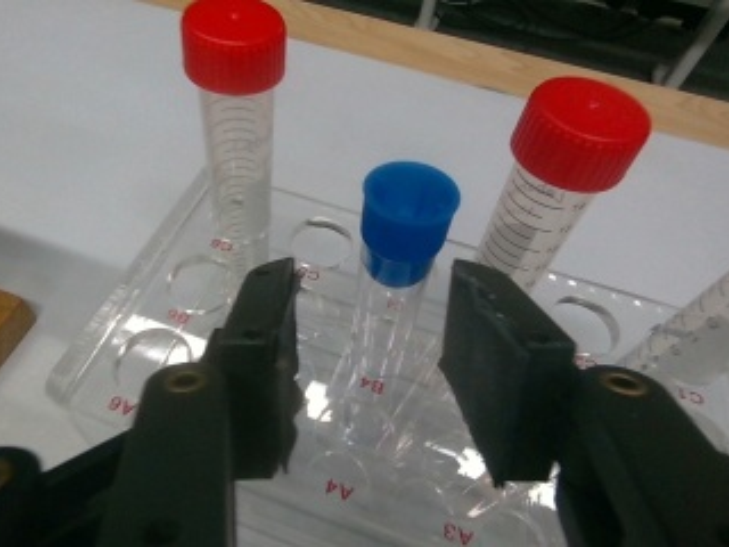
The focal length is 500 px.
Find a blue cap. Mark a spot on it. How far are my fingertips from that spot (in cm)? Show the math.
Where the fingertips would meet: at (361, 301), depth ≈ 11.2 cm
Blue cap: at (413, 197), depth ≈ 8.4 cm
Forward = object depth − fingertip depth = 8.4 − 11.2 = -2.8 cm
Right of the fingertips ≈ 0.7 cm
Down from the fingertips ≈ -1.9 cm
Straight-line distance = √(forward² + right² + down²) = √((-2.8)² + 0.7² + (-1.9)²) = 3.5 cm
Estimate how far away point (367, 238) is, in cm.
8.8
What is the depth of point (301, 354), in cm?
11.7
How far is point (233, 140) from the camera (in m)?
0.11
